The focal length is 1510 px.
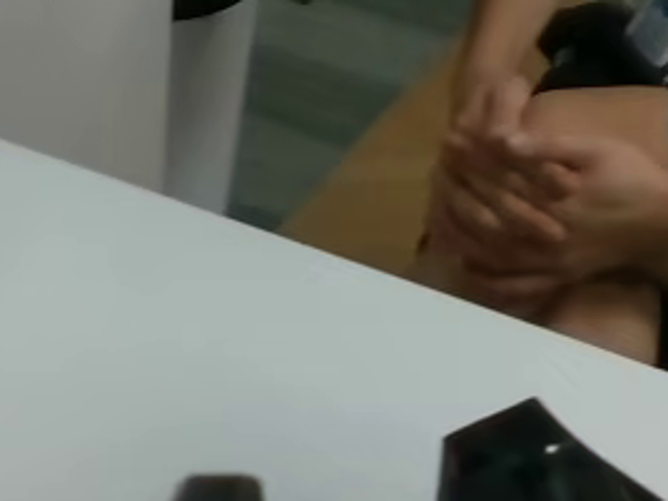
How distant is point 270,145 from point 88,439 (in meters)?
1.611

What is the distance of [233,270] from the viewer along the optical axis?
751 millimetres

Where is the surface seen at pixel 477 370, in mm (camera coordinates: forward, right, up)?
(717, 68, -57)

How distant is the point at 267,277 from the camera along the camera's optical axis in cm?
75.2

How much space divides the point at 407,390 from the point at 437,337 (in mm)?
48

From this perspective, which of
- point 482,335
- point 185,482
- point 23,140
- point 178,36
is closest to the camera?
point 185,482

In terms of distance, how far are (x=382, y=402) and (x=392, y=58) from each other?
1.905 metres

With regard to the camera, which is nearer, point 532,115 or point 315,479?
point 315,479

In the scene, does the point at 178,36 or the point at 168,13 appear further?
the point at 178,36

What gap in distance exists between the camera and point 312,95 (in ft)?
7.799

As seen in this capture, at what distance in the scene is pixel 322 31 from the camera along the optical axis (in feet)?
8.501

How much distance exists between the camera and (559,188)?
0.940 metres

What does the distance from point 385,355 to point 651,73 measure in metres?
0.570

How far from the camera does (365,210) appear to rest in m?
1.789

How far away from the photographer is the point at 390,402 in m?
0.682

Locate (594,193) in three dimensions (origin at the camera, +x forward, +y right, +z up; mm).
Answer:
(940, 163, 36)

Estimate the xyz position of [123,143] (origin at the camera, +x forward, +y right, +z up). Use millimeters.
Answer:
(1170, -163, 83)

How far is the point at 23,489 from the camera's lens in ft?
1.956

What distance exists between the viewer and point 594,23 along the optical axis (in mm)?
1267

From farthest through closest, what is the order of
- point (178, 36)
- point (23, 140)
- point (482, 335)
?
1. point (178, 36)
2. point (23, 140)
3. point (482, 335)

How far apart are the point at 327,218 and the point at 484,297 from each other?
0.760 meters

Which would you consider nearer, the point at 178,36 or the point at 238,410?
the point at 238,410

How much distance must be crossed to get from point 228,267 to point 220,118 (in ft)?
3.069
